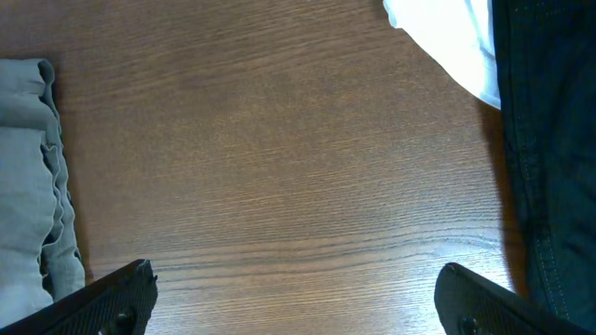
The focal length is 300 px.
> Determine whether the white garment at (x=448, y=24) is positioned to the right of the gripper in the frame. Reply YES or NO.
YES
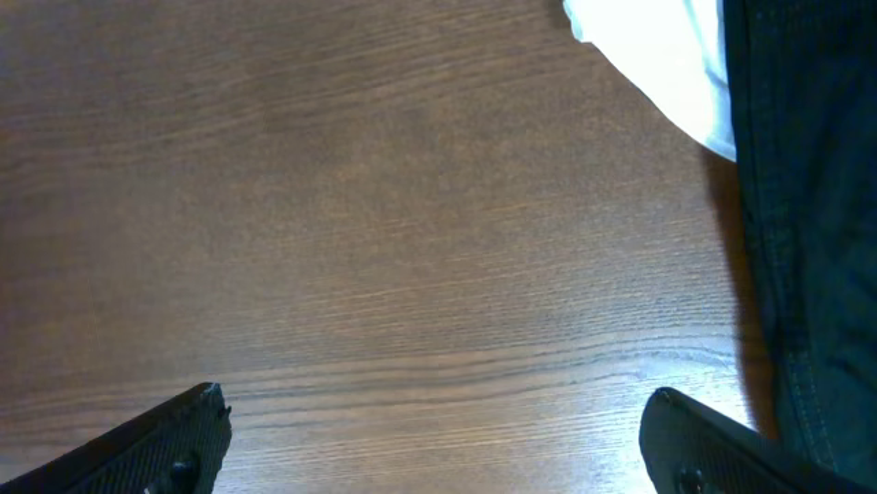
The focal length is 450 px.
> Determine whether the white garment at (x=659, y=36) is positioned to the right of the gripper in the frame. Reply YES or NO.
YES
